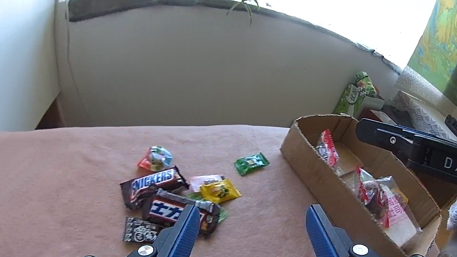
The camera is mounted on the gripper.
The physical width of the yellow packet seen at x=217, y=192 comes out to 0.026 metres.
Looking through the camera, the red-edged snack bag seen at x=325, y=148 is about 0.260 metres away.
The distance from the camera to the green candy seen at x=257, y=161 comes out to 0.302 metres.
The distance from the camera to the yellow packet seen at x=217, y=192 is 0.238 metres.
